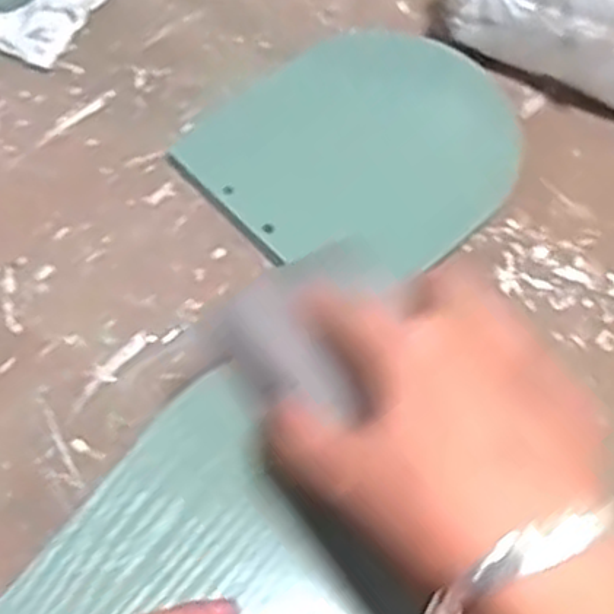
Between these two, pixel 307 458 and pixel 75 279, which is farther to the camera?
pixel 75 279

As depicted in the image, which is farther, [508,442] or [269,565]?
[269,565]

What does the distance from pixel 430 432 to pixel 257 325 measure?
11.1 centimetres

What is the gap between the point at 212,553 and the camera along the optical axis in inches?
13.77

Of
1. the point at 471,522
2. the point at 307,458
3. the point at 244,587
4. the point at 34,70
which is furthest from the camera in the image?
the point at 34,70

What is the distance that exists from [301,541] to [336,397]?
6.4 centimetres

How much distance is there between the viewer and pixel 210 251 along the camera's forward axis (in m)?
0.52

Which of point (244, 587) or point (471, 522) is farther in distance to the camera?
point (244, 587)

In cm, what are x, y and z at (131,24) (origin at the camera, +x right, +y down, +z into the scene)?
(-10.7, -17.2, 59.5)

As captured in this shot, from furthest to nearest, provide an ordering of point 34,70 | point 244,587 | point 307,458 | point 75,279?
1. point 34,70
2. point 75,279
3. point 244,587
4. point 307,458

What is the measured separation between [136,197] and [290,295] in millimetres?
195

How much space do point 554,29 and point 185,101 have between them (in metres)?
0.21

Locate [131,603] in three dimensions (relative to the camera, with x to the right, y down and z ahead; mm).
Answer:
(-63, 106, 339)

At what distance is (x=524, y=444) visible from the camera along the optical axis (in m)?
0.27

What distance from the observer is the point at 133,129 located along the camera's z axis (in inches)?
22.06

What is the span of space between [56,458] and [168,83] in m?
0.24

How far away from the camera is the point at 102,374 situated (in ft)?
1.60

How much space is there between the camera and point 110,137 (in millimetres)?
557

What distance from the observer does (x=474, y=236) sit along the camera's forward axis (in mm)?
539

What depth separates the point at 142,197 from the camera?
53.9 centimetres

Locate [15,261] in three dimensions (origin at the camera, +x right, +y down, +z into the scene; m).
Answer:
(-0.155, -0.024, 0.511)

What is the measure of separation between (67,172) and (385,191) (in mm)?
179

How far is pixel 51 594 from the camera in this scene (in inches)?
13.30
